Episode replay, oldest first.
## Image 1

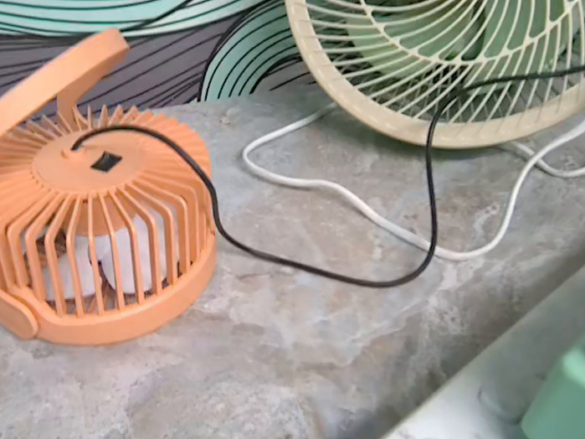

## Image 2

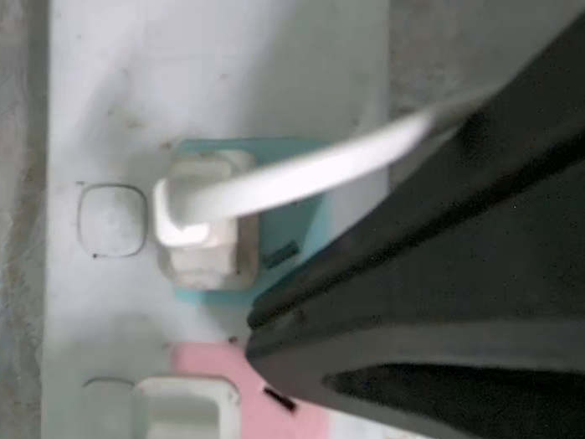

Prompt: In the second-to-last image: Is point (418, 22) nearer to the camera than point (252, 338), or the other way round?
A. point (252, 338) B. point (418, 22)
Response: A.

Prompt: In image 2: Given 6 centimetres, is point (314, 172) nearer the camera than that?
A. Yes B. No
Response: B.

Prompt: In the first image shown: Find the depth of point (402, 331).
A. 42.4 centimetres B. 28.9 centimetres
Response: B.

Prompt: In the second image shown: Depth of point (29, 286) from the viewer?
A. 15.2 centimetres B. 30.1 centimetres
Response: A.

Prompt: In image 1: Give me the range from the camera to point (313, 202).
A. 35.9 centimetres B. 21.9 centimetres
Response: A.

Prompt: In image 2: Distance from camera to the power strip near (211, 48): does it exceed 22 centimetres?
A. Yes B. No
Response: B.

